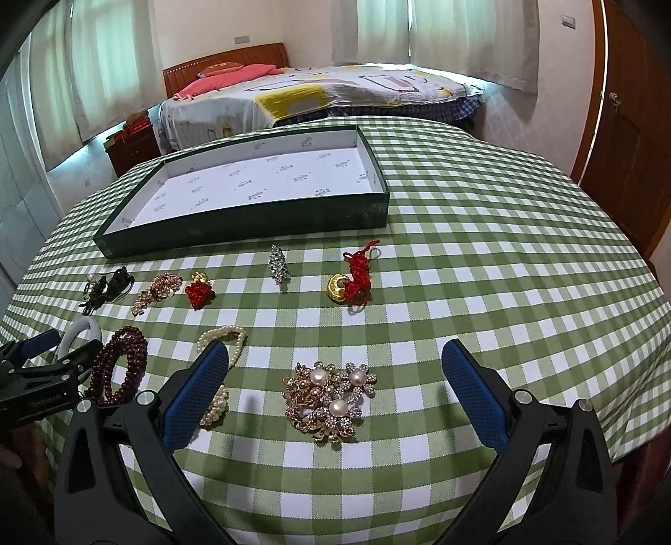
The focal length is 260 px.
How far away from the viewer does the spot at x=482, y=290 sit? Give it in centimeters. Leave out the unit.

16.8

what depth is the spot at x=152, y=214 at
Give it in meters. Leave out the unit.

0.277

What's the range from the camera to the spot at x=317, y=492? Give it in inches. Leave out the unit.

3.5

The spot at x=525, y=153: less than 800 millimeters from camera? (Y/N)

Y

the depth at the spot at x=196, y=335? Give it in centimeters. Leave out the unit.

15.5

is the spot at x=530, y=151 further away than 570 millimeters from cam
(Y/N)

Y

